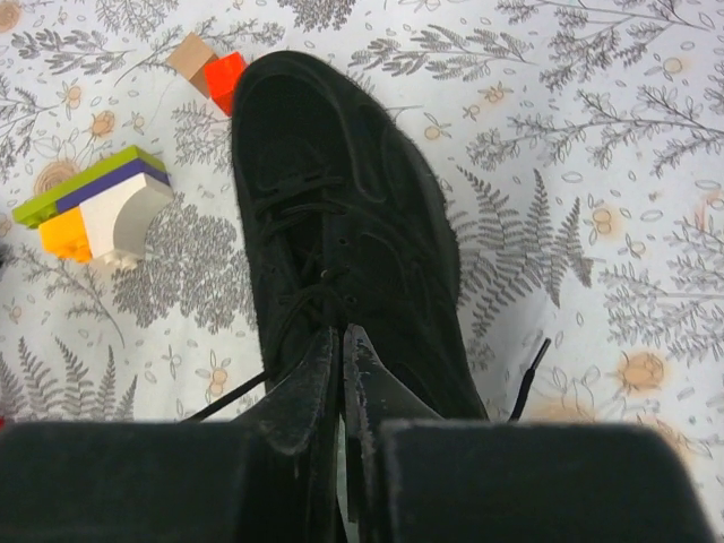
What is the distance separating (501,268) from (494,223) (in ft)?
0.09

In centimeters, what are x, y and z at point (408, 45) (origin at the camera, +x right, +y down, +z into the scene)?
(2.9, -14.1, 30.8)

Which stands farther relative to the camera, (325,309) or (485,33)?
(485,33)

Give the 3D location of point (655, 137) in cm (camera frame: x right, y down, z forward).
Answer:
(16.0, -7.3, 27.2)

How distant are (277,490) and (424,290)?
5.61 inches

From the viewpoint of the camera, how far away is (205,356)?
30.1cm

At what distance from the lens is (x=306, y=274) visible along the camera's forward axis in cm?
17.9

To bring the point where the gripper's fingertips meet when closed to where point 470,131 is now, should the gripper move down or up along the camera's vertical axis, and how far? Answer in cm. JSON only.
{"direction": "up", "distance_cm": 10.2}

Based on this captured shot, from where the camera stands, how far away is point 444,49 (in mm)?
303

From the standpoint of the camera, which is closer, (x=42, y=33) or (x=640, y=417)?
(x=640, y=417)

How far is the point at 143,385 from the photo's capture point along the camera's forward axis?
12.04 inches

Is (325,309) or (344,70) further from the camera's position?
(344,70)

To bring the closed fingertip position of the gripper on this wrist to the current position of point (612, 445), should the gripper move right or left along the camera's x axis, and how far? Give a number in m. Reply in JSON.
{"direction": "right", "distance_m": 0.023}

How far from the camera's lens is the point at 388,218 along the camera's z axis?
183 mm

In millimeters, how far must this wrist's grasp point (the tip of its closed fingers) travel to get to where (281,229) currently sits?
58

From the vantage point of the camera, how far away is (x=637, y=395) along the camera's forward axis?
253 millimetres

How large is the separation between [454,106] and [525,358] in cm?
15.2

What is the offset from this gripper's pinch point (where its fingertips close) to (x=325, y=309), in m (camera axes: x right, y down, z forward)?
(-0.007, -0.007, 0.020)

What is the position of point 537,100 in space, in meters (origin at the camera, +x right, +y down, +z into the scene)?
(0.102, -0.099, 0.287)

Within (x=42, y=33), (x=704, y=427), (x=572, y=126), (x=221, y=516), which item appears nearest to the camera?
(x=221, y=516)

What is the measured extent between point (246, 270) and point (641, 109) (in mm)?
247

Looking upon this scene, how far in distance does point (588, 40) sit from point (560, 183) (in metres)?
0.09

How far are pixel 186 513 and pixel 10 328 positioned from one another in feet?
1.26

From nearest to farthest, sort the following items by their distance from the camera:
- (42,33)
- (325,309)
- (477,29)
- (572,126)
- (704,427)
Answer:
1. (325,309)
2. (704,427)
3. (572,126)
4. (477,29)
5. (42,33)

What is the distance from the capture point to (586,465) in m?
0.03

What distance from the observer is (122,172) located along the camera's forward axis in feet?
0.97

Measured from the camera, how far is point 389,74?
30.8 centimetres
